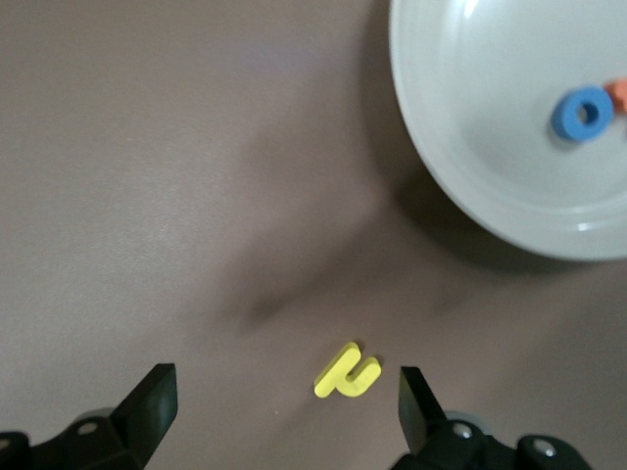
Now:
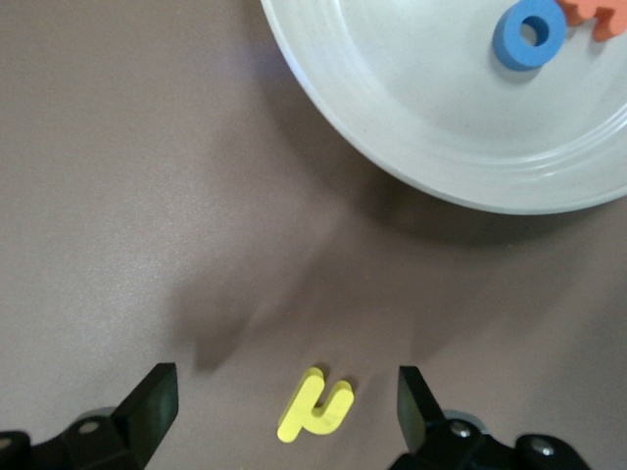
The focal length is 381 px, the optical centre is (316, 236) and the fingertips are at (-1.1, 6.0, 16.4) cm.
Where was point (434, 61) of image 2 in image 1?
[503, 120]
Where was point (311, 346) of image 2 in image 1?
[351, 324]
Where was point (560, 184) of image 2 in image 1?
[580, 236]
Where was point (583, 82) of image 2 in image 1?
[614, 160]
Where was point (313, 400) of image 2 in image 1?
[348, 368]
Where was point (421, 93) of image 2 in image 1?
[487, 142]
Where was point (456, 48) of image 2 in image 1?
[521, 113]
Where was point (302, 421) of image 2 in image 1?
[336, 383]
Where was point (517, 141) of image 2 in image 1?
[553, 195]
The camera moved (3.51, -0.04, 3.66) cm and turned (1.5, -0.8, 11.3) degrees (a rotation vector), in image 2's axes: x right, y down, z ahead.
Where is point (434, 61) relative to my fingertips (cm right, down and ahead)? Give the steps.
In image 1: (503, 120)
Lens distortion: small
Without the rotation = (503, 120) rotated by (-1.5, 0.8, -11.3) degrees = (483, 95)
Shift in x = 483 − 434 = 49 px
Pixels from centre = 483 − 316 = 167 px
Depth = (focal length × move right − pixels from centre × move ahead) ÷ shift = (381 × 3.51 − 167 × 3.66) ÷ 49 = (1337.31 − 611.22) ÷ 49 = 726.09 ÷ 49 = 14.8 cm
Right of the camera = (x − centre x) × depth ÷ focal length = (434 − 316) × 14.8 ÷ 381 = 4.6 cm
Down from the camera = (y − centre y) × depth ÷ focal length = (61 − 236) × 14.8 ÷ 381 = -6.8 cm
Offset = (right, down, depth) − fingertips = (4.6, -6.8, 14.8) − (-1.1, 6.0, 16.4) = (5.7, -12.8, -1.6) cm
If I closed now, would that point be between the fingertips? no
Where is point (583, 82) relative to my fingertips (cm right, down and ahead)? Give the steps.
In image 1: (614, 160)
Lens distortion: small
Without the rotation = (614, 160) rotated by (-1.5, 0.8, -11.3) degrees = (601, 112)
Shift in y = 112 − 82 = 30 px
Pixels from centre = 112 − 236 = -124 px
Depth = (focal length × move down − pixels from centre × move ahead) ÷ shift = (381 × (-0.04) − (-124) × 3.66) ÷ 30 = (-15.24 − (-453.84)) ÷ 30 = 438.6 ÷ 30 = 14.6 cm
Right of the camera ≈ 10.4 cm
Down from the camera ≈ -6.0 cm
Offset = (right, down, depth) − fingertips = (10.4, -6.0, 14.6) − (-1.1, 6.0, 16.4) = (11.5, -12.0, -1.8) cm
If I closed now, would that point be between the fingertips? no
